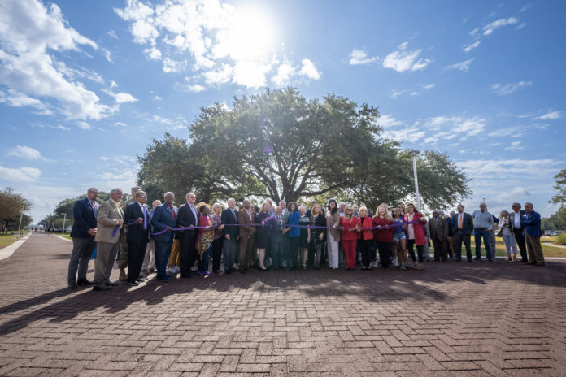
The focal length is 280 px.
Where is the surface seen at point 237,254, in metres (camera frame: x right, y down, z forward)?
(-1.45, 2.13, 8.92)

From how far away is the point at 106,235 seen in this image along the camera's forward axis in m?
6.06

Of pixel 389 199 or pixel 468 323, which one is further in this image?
pixel 389 199

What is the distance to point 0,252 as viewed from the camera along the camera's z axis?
16.2m

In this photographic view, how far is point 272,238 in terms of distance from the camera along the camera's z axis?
884 cm

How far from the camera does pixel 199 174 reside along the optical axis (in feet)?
69.6

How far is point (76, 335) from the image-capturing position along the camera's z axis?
334 centimetres

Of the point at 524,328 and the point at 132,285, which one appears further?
the point at 132,285

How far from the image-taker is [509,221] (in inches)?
430

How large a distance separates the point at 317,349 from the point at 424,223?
24.6ft

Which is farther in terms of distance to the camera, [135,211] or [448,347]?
[135,211]

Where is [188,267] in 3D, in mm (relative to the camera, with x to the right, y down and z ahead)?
(-2577, 2157, 7543)

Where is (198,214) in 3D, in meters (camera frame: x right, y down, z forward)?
(-2.65, 0.80, 8.64)

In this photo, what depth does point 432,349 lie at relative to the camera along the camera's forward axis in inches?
114

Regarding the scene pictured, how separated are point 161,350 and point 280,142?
1619 centimetres

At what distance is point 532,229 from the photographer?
935 cm

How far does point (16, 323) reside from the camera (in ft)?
12.5

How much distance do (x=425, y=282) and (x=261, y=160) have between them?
1363 cm

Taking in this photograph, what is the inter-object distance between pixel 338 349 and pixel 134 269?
18.2 ft

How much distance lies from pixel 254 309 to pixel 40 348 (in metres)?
2.55

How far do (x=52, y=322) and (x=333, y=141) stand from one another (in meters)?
15.4

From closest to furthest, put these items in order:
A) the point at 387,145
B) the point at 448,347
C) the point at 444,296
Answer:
the point at 448,347, the point at 444,296, the point at 387,145

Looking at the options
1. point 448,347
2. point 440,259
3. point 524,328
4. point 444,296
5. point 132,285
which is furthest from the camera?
point 440,259
